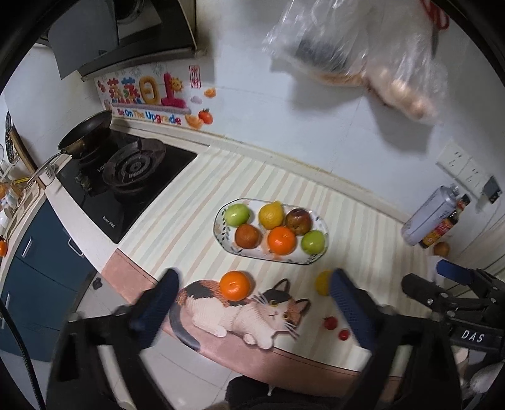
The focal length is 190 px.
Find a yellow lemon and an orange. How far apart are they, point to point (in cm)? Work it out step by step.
Yellow lemon: pixel (270, 215), depth ≈ 43.4 cm
Orange: pixel (281, 239), depth ≈ 40.8 cm
Offset across the image ≈ 5.5 cm
Depth offset = 43.4 - 40.8 = 2.6 cm
Total distance = √(offset across the image² + depth offset²) = √(5.5² + 2.6²) = 6.1 cm
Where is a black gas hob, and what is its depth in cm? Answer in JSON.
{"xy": [114, 181], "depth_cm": 51.2}
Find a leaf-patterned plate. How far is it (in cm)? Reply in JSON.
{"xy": [223, 232], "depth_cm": 45.7}
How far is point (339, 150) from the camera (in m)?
0.477
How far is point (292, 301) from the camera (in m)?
0.386
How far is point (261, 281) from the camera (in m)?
0.410
